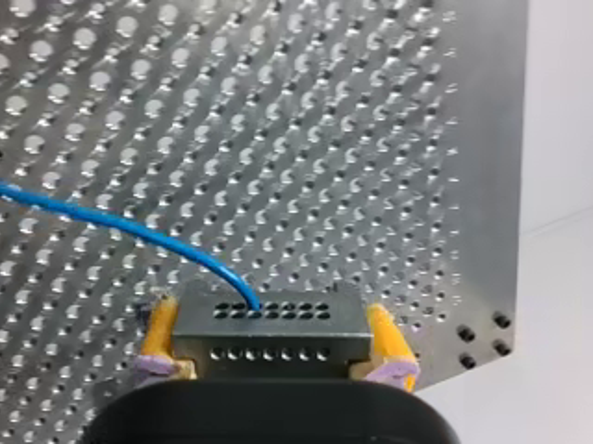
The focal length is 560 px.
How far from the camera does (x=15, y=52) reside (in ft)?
0.81

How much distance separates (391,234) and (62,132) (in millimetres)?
206

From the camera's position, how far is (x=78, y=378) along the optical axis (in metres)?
0.34

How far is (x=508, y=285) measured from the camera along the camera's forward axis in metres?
0.42

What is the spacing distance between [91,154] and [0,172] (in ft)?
0.14

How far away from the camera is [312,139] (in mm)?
314

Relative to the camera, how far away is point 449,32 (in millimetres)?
310

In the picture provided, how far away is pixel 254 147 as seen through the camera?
30.5 cm

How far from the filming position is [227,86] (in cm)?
28.4

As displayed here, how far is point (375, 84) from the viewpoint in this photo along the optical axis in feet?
1.02

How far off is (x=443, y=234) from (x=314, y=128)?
0.12 meters

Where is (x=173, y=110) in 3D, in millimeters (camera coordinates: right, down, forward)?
(-62, -57, 281)

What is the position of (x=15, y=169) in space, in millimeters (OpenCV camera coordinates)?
(-139, -26, 270)

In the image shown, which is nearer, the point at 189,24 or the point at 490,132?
the point at 189,24

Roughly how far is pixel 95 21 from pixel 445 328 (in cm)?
31.4

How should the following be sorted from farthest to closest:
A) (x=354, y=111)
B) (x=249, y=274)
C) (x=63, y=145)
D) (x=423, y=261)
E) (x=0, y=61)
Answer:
1. (x=423, y=261)
2. (x=249, y=274)
3. (x=354, y=111)
4. (x=63, y=145)
5. (x=0, y=61)

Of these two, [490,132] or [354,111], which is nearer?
[354,111]
